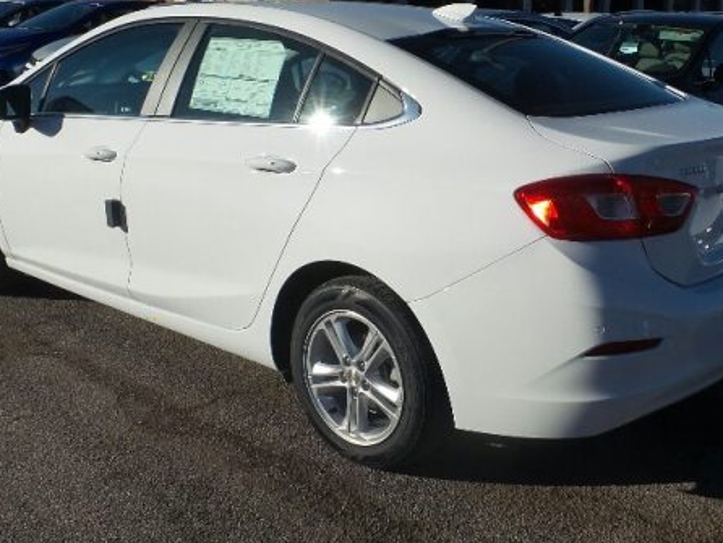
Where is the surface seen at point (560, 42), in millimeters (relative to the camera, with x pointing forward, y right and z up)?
(3848, 838, 967)

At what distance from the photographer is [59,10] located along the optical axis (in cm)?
1581

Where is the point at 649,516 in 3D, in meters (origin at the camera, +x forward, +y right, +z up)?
(2.95, 0.93, -0.79)

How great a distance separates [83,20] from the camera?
50.5 feet

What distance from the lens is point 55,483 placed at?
3.27 m

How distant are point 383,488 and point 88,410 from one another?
131 centimetres

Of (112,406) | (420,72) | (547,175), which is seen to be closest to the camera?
(547,175)

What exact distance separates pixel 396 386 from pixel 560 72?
135 centimetres

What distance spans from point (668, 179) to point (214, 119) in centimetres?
178

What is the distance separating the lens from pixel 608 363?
268 cm

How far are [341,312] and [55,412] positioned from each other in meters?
1.34

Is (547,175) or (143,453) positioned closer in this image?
(547,175)

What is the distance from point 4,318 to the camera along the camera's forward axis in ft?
16.0

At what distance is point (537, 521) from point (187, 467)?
1228 millimetres

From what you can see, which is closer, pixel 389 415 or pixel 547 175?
pixel 547 175

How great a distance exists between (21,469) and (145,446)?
15.9 inches

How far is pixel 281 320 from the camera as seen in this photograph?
3.45 metres

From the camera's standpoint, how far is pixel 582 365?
2.67 m

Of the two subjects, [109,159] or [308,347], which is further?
[109,159]

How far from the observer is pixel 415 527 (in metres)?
2.94

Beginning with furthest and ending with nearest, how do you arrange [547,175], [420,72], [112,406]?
1. [112,406]
2. [420,72]
3. [547,175]

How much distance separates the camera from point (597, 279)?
8.59 ft

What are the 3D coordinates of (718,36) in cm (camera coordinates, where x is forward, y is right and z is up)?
(851, 340, 224)
